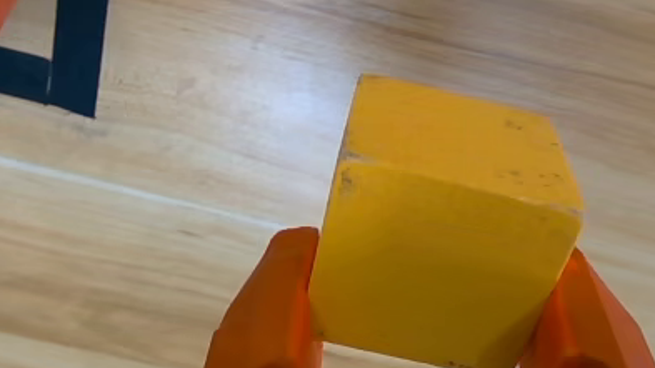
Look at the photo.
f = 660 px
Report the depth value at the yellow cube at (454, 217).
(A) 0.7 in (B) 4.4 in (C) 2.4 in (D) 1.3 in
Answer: (B) 4.4 in
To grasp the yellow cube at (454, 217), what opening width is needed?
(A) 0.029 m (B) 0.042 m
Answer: (B) 0.042 m
